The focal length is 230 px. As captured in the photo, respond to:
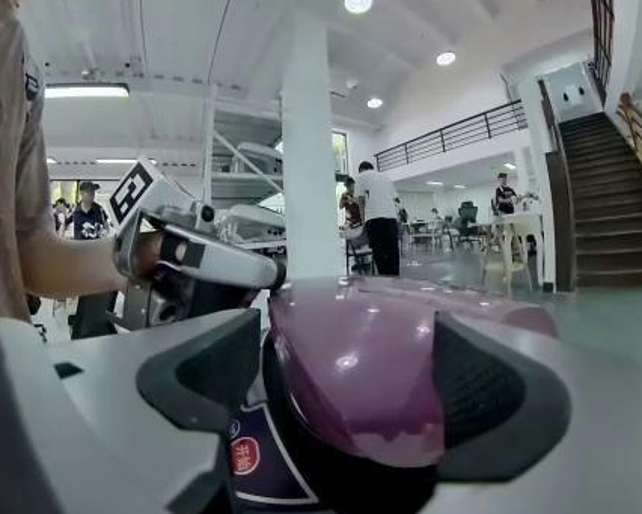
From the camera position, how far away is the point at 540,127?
1.342m

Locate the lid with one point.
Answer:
(362, 416)

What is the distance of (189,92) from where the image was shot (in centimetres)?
208.3

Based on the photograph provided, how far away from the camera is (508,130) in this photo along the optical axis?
4270 millimetres

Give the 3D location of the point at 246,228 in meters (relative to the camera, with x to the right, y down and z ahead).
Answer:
(-0.456, -0.163, 1.366)

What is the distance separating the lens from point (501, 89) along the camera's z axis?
3.961 meters

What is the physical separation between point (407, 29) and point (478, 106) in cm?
299.2

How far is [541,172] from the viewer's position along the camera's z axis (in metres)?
1.440

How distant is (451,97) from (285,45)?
6.524 meters

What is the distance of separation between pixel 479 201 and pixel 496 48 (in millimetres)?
4706

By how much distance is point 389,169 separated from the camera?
7112 millimetres

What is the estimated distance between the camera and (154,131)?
3164mm

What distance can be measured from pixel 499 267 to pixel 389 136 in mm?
6704

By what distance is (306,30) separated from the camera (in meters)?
1.081

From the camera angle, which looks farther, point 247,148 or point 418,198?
point 418,198

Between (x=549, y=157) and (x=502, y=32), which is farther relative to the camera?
(x=502, y=32)

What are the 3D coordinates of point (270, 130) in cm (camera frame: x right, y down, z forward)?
(-41.1, -95.2, 156.1)

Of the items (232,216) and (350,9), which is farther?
(350,9)
